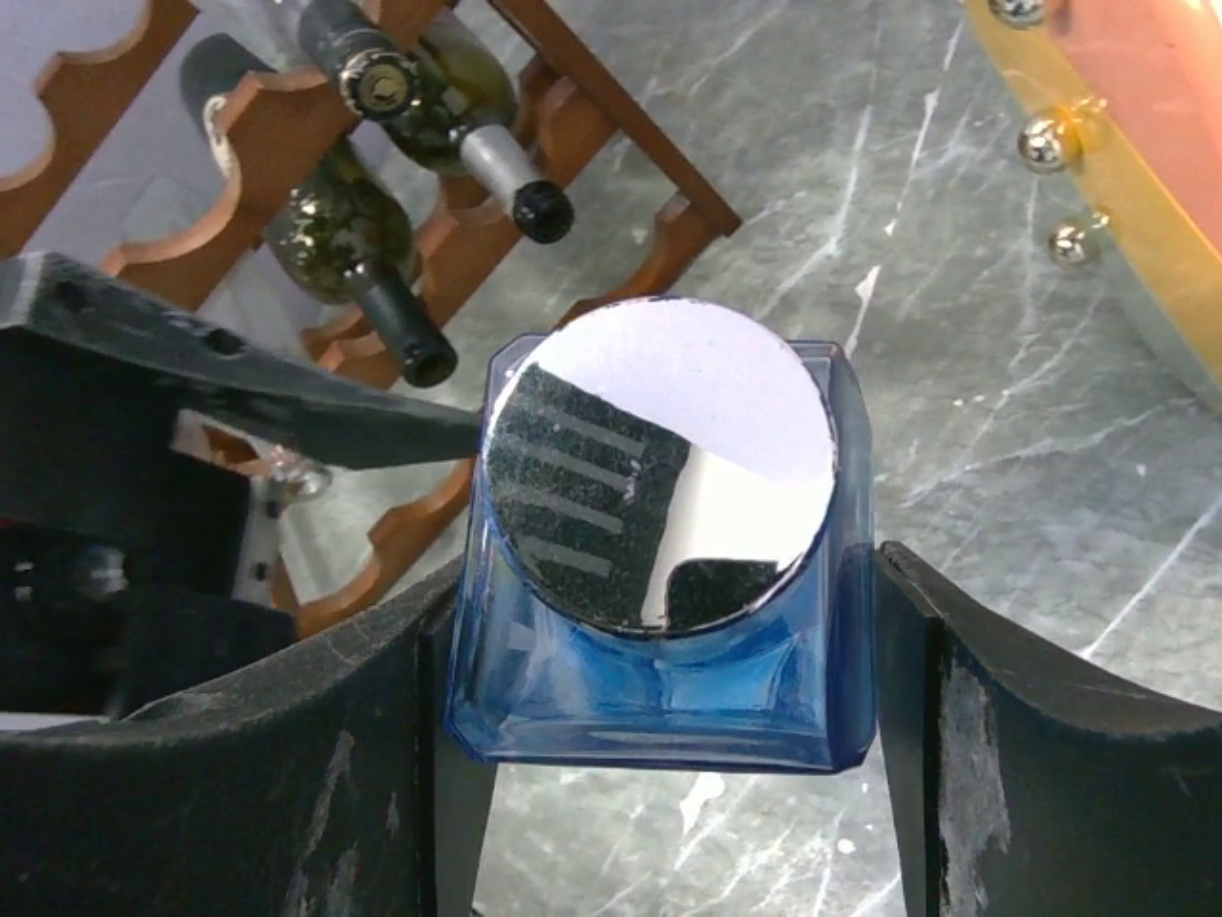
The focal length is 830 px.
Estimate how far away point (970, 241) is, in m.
0.453
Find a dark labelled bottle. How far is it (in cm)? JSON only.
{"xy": [379, 86], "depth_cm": 31.2}
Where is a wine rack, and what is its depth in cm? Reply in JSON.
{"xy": [283, 119], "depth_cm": 34.5}
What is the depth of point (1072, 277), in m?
0.422
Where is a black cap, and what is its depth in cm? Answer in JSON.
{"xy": [543, 209], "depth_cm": 40.2}
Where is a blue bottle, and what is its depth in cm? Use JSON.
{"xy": [665, 610], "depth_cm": 9.6}
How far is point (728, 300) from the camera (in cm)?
52.1
